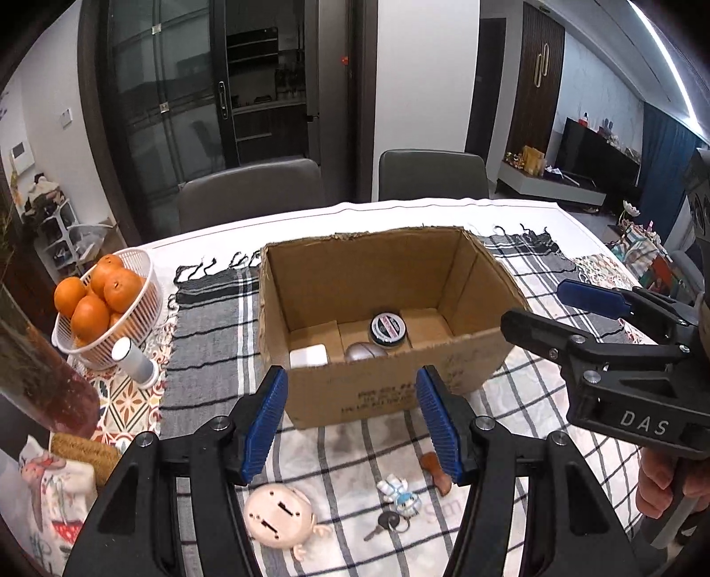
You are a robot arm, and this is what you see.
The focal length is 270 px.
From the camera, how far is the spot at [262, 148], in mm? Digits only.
2777
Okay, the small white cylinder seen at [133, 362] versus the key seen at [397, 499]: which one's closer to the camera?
key
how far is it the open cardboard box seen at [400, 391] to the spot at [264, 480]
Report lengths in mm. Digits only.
179
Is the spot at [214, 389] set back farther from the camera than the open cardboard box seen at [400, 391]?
yes
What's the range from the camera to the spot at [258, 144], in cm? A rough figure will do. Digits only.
271
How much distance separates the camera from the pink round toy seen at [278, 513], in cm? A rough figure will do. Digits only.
19
